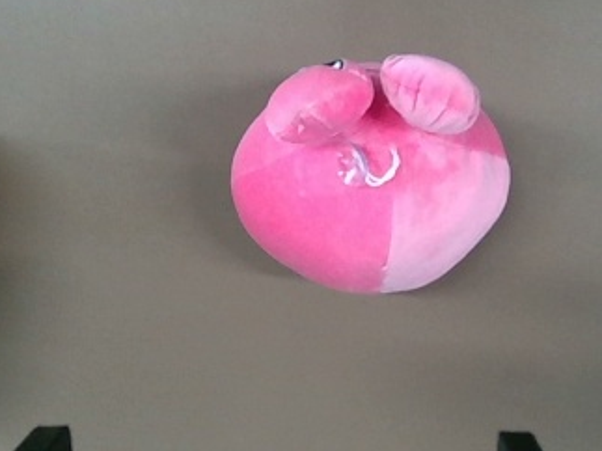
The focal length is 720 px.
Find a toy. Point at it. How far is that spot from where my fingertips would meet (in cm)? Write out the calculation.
Where the fingertips would meet: pixel (292, 450), depth ≈ 16.4 cm
Toy: pixel (369, 170), depth ≈ 40.9 cm
Ahead = object depth - fingertip depth = 40.9 - 16.4 = 24.5 cm
Right of the fingertips ≈ 2.8 cm
Down from the fingertips ≈ -6.9 cm
Total distance = √(ahead² + right² + down²) = √(24.5² + 2.8² + (-6.9)²) = 25.6 cm
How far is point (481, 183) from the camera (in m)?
0.448
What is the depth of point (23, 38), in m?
0.548
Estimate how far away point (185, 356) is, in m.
0.585
